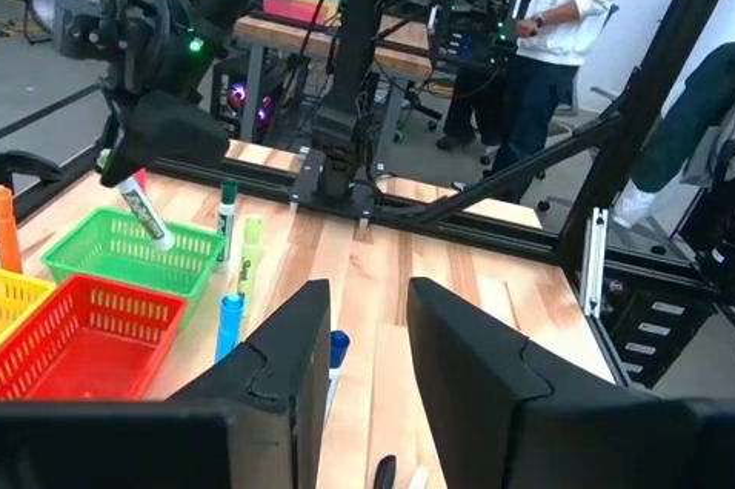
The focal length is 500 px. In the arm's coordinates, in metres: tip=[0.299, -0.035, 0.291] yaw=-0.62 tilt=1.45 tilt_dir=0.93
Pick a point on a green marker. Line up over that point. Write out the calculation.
Green marker: pixel (254, 222)
Spot straight below the gripper: below the picture
Offset right in the picture ≈ -0.058 m
Offset up in the picture ≈ 0.339 m
Picture right, in the arm's axes = (cos(yaw), sin(yaw)) = (cos(-0.62), sin(-0.62)) = (0.814, -0.581)
Picture up, in the arm's axes = (-sin(yaw), cos(yaw)) = (0.581, 0.814)
Move = offset right · picture right + offset up · picture up = -0.058 · (0.814, -0.581) + 0.339 · (0.581, 0.814) = (0.150, 0.310) m
Target = tip + move = (0.299, -0.035) + (0.150, 0.310) = (0.449, 0.275) m
Distance to move = √(0.150² + 0.310²) = 0.344 m
Lined up before the move (within 0.02 m)? 0.344 ≥ 0.02, so no
